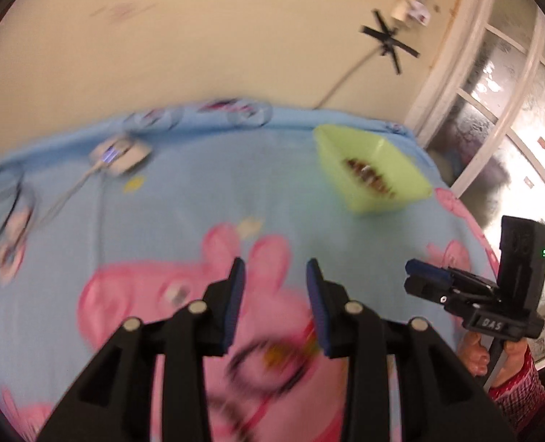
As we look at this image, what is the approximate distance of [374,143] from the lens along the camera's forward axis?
37.9 centimetres

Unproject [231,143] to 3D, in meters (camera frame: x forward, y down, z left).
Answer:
(0.322, -0.118, 0.062)

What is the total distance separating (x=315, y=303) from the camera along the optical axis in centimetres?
9.1

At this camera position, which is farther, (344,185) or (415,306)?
(344,185)

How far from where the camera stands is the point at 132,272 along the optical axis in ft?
0.569

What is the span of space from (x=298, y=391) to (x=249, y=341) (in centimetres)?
6.2

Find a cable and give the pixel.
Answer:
(69,193)

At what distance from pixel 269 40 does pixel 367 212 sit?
313 mm

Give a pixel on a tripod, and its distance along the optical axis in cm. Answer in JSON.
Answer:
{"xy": [389, 39], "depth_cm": 32.0}

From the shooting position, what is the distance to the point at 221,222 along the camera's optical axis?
0.233 meters

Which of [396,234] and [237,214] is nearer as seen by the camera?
[237,214]

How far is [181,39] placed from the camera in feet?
0.727

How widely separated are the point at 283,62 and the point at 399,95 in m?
0.383

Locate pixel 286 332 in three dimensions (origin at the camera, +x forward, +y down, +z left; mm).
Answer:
(176, 97, -12)

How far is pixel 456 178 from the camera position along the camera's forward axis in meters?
0.526

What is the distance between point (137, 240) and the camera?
0.195m

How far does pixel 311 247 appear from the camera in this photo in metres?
0.241

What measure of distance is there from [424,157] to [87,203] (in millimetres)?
734

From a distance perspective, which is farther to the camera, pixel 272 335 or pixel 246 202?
pixel 246 202

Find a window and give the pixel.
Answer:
(507, 104)
